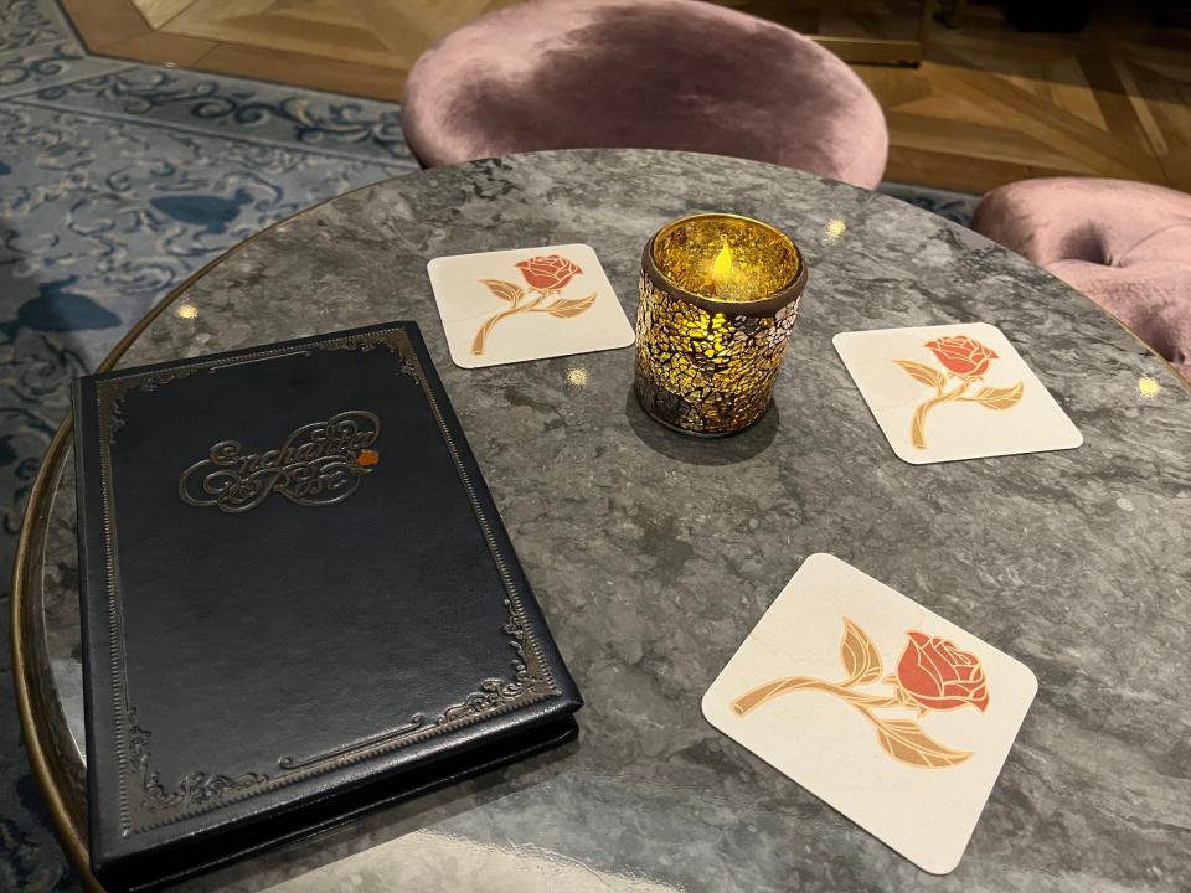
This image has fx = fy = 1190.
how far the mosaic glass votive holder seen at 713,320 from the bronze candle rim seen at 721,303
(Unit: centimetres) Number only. 1.2
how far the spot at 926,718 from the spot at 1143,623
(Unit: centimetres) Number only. 11.6
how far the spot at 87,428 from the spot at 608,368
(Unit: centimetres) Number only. 24.9
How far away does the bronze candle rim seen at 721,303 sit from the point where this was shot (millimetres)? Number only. 508
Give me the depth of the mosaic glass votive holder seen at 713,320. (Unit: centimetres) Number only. 51.8
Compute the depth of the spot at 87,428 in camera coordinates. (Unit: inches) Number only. 20.7
